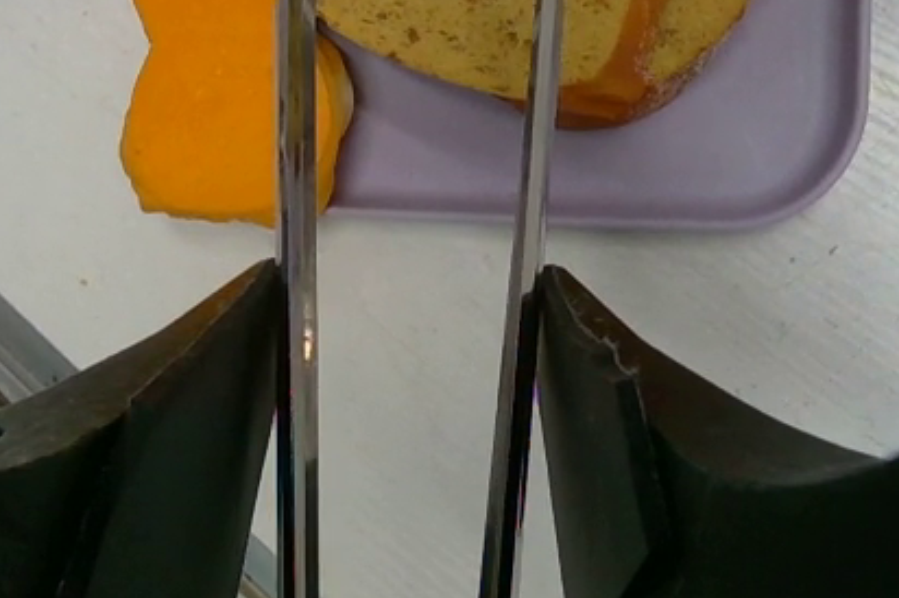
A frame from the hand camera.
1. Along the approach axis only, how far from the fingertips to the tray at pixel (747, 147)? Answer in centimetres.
The forward distance from the fingertips along the approach axis to the tray at pixel (747, 147) is 7.7 centimetres.
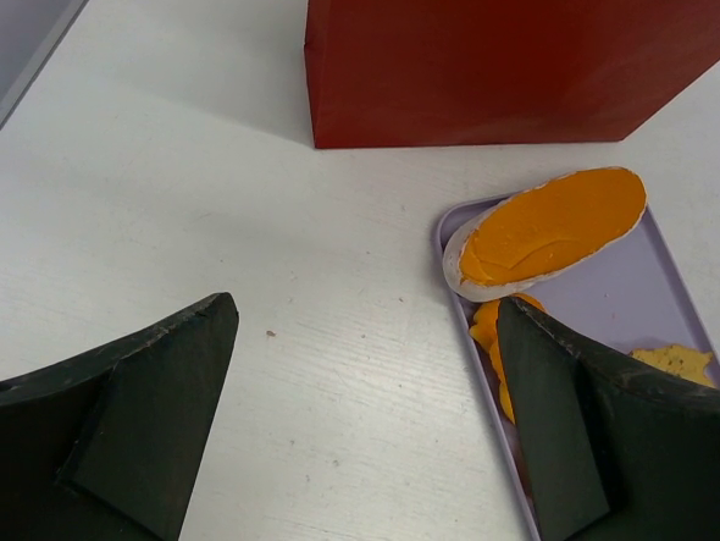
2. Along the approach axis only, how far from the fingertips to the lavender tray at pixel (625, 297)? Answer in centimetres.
The forward distance from the fingertips along the approach axis to the lavender tray at pixel (625, 297) is 16.2 centimetres.
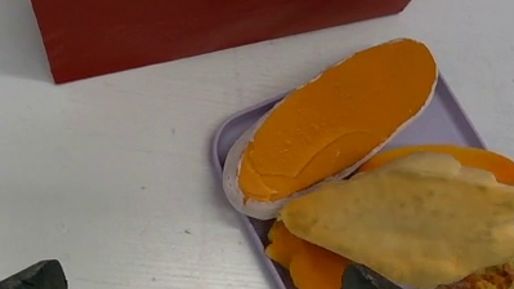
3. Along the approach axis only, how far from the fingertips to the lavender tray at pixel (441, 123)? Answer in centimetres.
The forward distance from the fingertips along the approach axis to the lavender tray at pixel (441, 123) is 26.2 centimetres.
